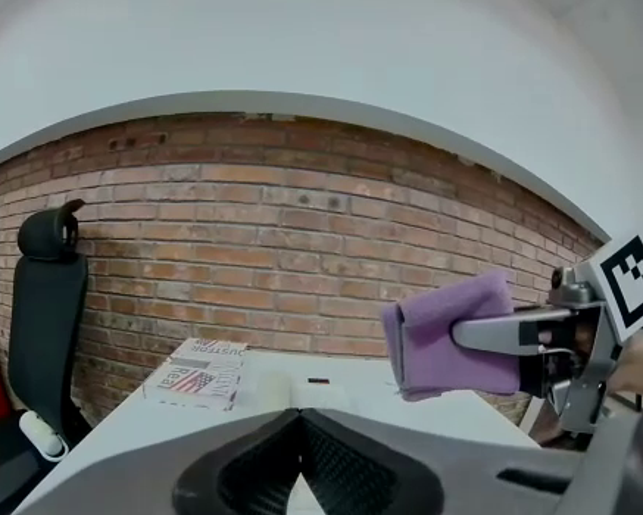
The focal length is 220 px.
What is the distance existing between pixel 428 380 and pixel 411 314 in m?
0.074

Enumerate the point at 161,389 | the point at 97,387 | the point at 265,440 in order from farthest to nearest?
the point at 97,387 → the point at 161,389 → the point at 265,440

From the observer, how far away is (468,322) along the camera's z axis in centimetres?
17.7

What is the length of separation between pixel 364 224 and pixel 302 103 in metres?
0.365

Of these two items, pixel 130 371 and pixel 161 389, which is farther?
pixel 130 371

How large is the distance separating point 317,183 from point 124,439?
71.1cm

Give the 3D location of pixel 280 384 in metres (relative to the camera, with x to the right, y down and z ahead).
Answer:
(-0.061, 0.196, 0.302)

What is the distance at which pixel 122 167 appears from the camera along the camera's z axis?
549 mm

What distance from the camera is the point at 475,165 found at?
0.729m

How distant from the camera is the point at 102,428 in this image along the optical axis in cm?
17.7

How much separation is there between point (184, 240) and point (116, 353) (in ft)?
1.552

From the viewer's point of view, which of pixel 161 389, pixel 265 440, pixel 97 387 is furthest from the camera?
pixel 97 387

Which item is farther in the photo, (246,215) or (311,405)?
(246,215)

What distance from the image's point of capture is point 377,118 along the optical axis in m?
0.573

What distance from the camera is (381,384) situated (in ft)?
1.622

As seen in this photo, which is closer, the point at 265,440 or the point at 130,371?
the point at 265,440

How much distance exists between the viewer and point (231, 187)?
60.3 cm

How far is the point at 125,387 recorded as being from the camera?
0.518m

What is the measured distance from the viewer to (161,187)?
22.45 inches

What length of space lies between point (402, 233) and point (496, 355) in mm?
542

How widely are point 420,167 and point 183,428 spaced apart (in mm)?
891

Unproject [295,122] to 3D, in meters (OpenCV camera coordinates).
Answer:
(-0.070, -0.404, 0.634)

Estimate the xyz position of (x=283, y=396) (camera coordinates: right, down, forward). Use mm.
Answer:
(-53, 201, 277)
